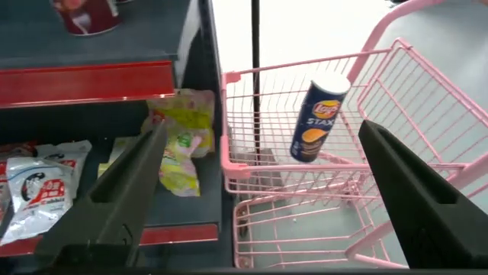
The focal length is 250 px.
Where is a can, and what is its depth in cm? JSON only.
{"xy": [329, 88], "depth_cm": 43.6}
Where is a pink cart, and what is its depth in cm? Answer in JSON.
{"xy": [313, 220], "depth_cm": 101.6}
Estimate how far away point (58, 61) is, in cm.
26.0
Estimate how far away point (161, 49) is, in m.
0.269
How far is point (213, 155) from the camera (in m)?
0.694
